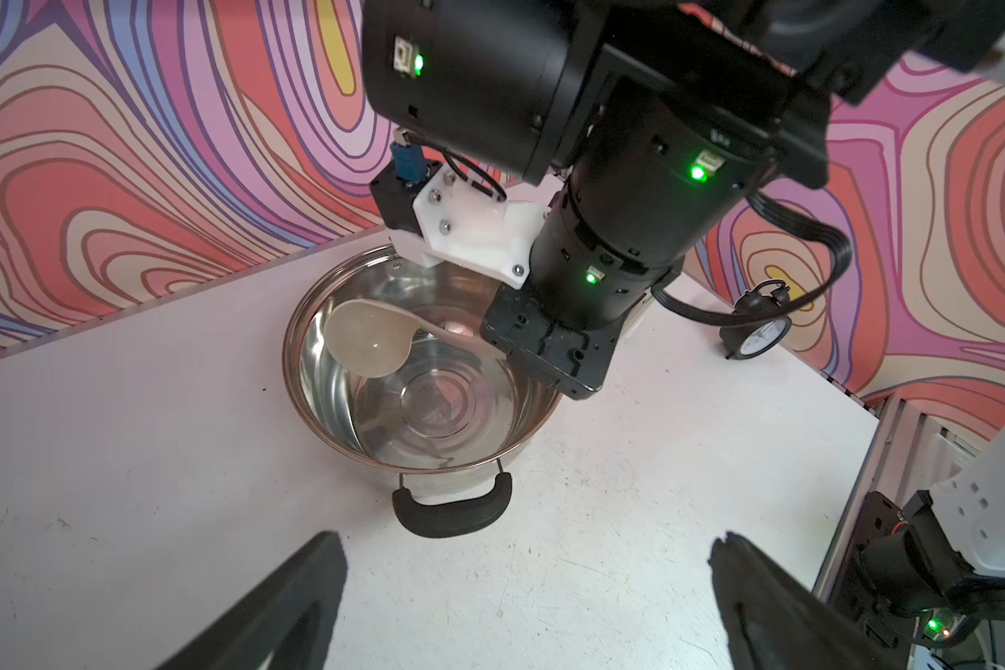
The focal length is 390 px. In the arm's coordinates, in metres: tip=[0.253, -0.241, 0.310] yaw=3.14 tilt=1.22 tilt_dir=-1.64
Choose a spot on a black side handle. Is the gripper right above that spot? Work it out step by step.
Black side handle: pixel (460, 518)
Where the gripper would land: (465, 666)
Gap right in the image ≈ -0.018 m
Gap up in the image ≈ 0.066 m
Image right, in the arm's axes = (cos(yaw), sin(yaw)) = (cos(3.14), sin(3.14)) = (-1.000, 0.002)
Image up, in the arm's axes = (-sin(yaw), cos(yaw)) = (-0.002, -1.000)
Move = gap right * image right + gap up * image up = -0.018 * (-1.000, 0.002) + 0.066 * (-0.002, -1.000) = (0.018, -0.066) m
New position = tip + move = (0.253, -0.241) + (0.018, -0.066) = (0.271, -0.307) m
Length of the move = sqrt(0.018^2 + (-0.066)^2) = 0.068 m
Lined up (within 0.02 m)? 0.068 >= 0.02, so no
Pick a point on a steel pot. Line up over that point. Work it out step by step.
Steel pot: pixel (433, 424)
Where the gripper would land: (465, 666)
Gap right in the image ≈ -0.059 m
Gap up in the image ≈ 0.200 m
Image right, in the arm's axes = (cos(yaw), sin(yaw)) = (cos(3.14), sin(3.14)) = (-1.000, 0.002)
Image up, in the arm's axes = (-sin(yaw), cos(yaw)) = (-0.002, -1.000)
Move = gap right * image right + gap up * image up = -0.059 * (-1.000, 0.002) + 0.200 * (-0.002, -1.000) = (0.059, -0.200) m
New position = tip + move = (0.253, -0.241) + (0.059, -0.200) = (0.312, -0.441) m
Length of the move = sqrt(0.059^2 + (-0.200)^2) = 0.209 m
Lined up already (within 0.02 m)? 0.209 >= 0.02, so no
